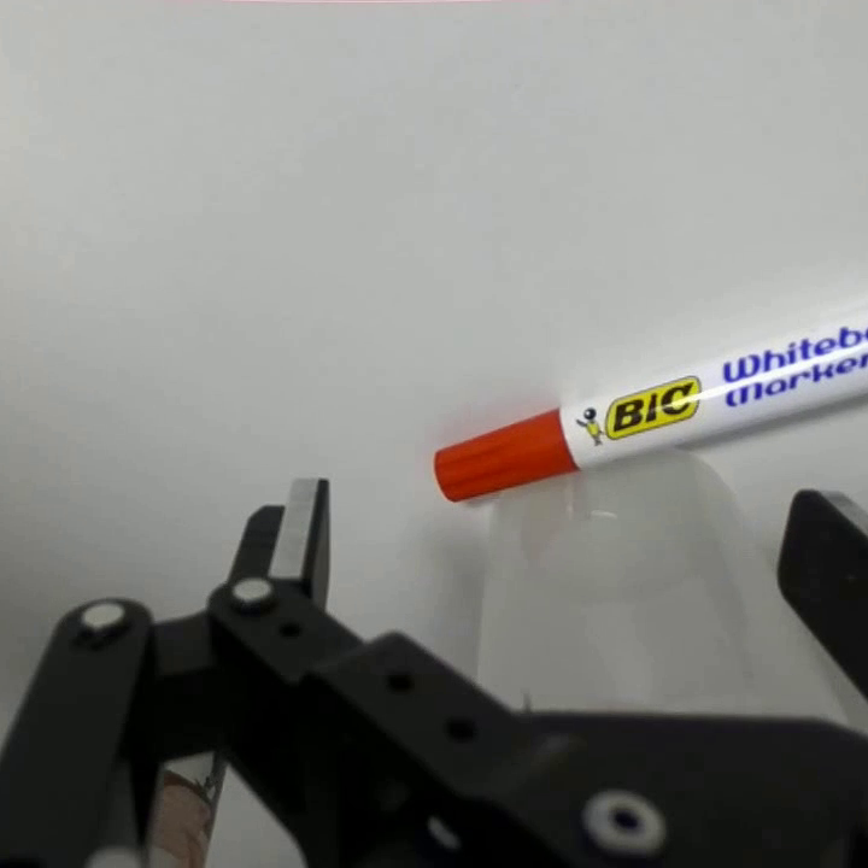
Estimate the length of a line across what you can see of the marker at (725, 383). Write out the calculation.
Actual span ≈ 1.8 cm
Edges: (718, 357), (739, 428)
Span in the image = √((739 - 718)² + (428 - 357)²) = 74 px
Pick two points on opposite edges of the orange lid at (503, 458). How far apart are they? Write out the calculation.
Actual span ≈ 3.6 cm
Edges: (438, 480), (563, 440)
Span in the image = √((563 - 438)² + (480 - 440)²) = 131 px
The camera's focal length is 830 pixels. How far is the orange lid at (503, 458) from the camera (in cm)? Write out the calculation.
Distance = focal length · actual span / span in the image = 830 · 3.6 / 131 = 22.8 cm
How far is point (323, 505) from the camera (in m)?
0.15
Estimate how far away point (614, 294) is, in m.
0.20
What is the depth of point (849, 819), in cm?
7.2
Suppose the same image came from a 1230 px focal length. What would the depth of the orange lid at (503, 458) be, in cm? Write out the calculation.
Distance = focal length · actual span / span in the image = 1230 · 3.6 / 131 = 33.8 cm
